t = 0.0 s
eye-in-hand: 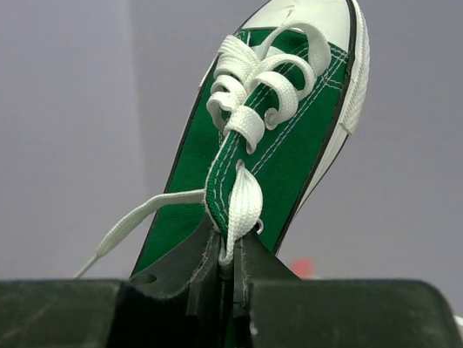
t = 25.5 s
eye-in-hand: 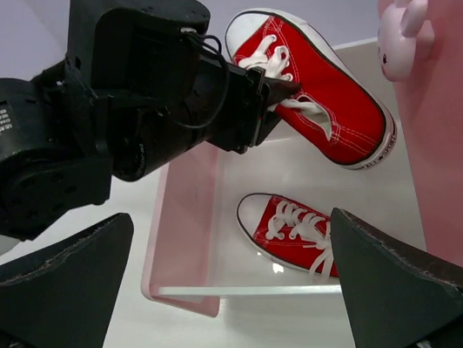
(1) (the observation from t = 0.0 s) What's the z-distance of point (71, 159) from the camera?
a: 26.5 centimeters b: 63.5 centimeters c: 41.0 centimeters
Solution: b
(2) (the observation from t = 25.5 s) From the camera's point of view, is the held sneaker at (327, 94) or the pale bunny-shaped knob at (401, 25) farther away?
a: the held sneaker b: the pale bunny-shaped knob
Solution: a
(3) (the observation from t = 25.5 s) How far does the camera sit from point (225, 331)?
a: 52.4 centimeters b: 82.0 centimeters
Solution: a
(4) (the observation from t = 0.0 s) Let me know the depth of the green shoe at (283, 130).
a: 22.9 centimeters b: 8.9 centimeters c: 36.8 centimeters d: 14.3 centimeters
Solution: d
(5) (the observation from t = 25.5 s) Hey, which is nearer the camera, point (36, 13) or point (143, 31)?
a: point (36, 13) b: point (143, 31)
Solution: b
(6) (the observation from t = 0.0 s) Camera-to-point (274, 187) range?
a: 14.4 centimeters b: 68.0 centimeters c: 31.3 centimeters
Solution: a
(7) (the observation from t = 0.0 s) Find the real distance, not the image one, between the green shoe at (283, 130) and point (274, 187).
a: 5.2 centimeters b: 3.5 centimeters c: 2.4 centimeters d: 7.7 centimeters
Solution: c
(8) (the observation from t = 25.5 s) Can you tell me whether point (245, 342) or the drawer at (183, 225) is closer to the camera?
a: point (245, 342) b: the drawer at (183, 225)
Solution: b
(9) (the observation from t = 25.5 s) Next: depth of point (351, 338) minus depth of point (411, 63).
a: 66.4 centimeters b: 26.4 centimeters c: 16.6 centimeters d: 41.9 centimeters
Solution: b
